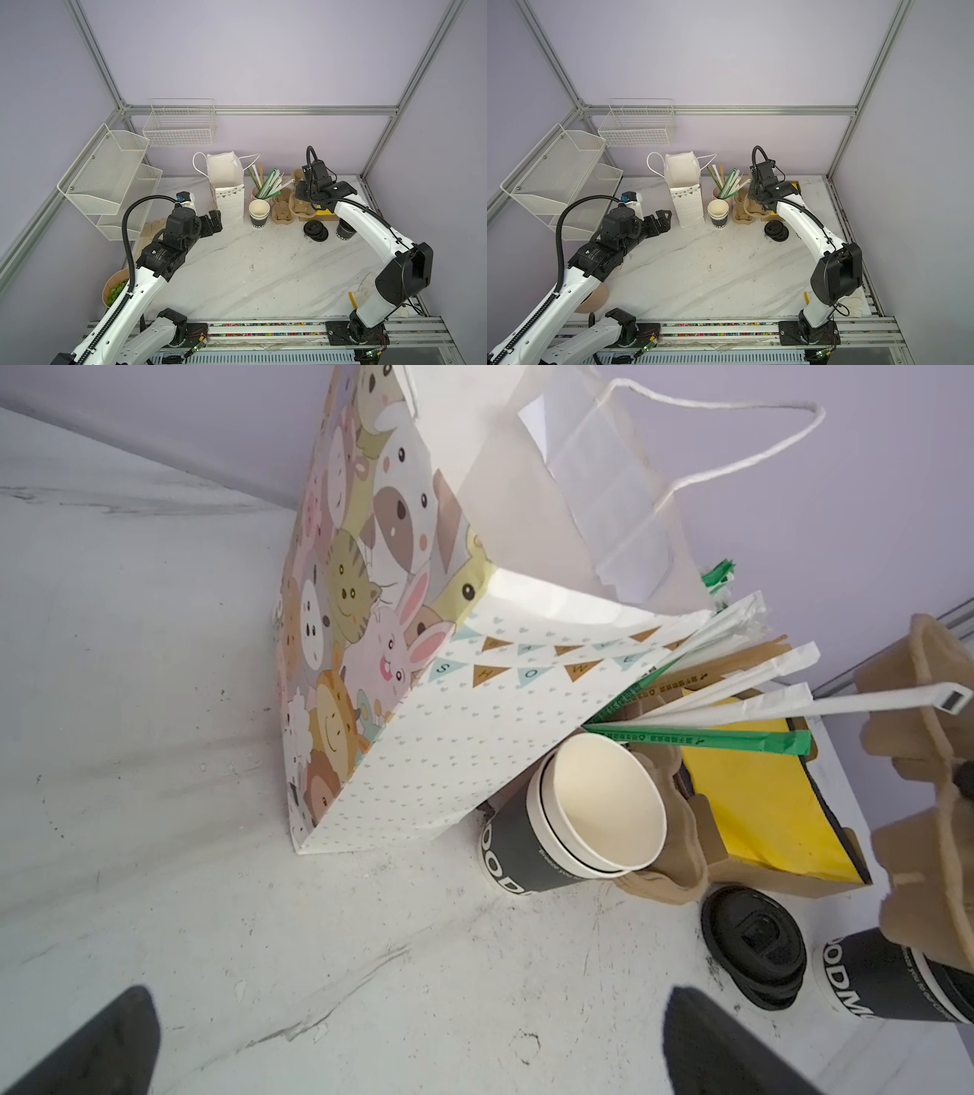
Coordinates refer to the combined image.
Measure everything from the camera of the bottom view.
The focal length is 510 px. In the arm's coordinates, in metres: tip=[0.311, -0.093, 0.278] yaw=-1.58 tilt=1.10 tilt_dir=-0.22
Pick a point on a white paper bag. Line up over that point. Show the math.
White paper bag: at (452, 707)
Going straight down, the gripper lands at: (243, 1072)
Gap right in the picture ≈ 0.045 m
Gap up in the picture ≈ 0.123 m
Picture right, in the arm's axes = (cos(yaw), sin(yaw)) = (cos(-1.58), sin(-1.58)) = (-0.009, -1.000)
Picture up, in the arm's axes = (-sin(yaw), cos(yaw)) = (1.000, -0.009)
Move = gap right × picture right + gap up × picture up = 0.045 × (-0.009, -1.000) + 0.123 × (1.000, -0.009) = (0.123, -0.046) m
Target = tip + move = (0.311, -0.093) + (0.123, -0.046) = (0.434, -0.139) m
Distance to move = √(0.123² + (-0.046)²) = 0.131 m
Already lined up (within 0.02 m)? 0.131 ≥ 0.02, so no
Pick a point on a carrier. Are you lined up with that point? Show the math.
Carrier: at (960, 862)
Going straight down, the gripper lands at: (243, 1072)
Gap right in the picture ≈ 0.327 m
Gap up in the picture ≈ 0.081 m
Picture right, in the arm's axes = (cos(yaw), sin(yaw)) = (cos(-1.58), sin(-1.58)) = (-0.009, -1.000)
Picture up, in the arm's axes = (-sin(yaw), cos(yaw)) = (1.000, -0.009)
Move = gap right × picture right + gap up × picture up = 0.327 × (-0.009, -1.000) + 0.081 × (1.000, -0.009) = (0.078, -0.328) m
Target = tip + move = (0.311, -0.093) + (0.078, -0.328) = (0.389, -0.421) m
Distance to move = √(0.078² + (-0.328)²) = 0.337 m
Lined up (within 0.02 m)? 0.337 ≥ 0.02, so no
